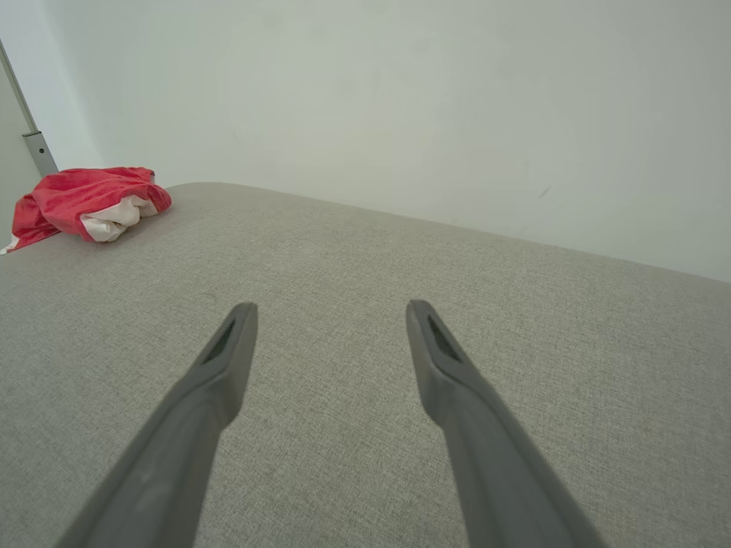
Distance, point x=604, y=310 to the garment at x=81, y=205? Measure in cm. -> The actual distance between point x=604, y=310 and the garment at x=81, y=205 is close to 49.4 cm.
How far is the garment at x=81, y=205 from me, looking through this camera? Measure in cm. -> The depth at the garment at x=81, y=205 is 36.5 cm.
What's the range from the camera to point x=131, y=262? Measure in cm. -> Relative to the camera, point x=131, y=262 sits at a depth of 36.1 cm.
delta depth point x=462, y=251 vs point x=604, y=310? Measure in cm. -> Point x=462, y=251 is more remote from the camera than point x=604, y=310 by 8.3 cm.
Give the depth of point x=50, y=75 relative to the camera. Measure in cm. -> The camera is separated from point x=50, y=75 by 90.6 cm.
